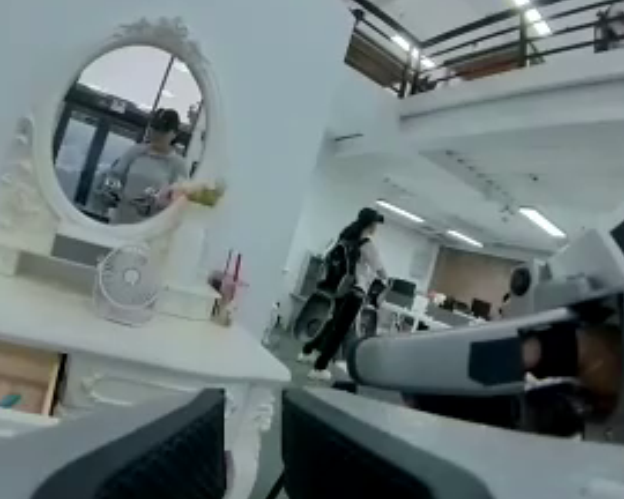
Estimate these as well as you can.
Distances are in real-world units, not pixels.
A straight line from point (398, 359) to point (285, 158) would be 113.0 centimeters long.
The distance from the camera to point (260, 363) comes out to 82.9 centimeters.
A straight line from point (296, 160) to point (470, 333) would be 116.2 centimeters long.
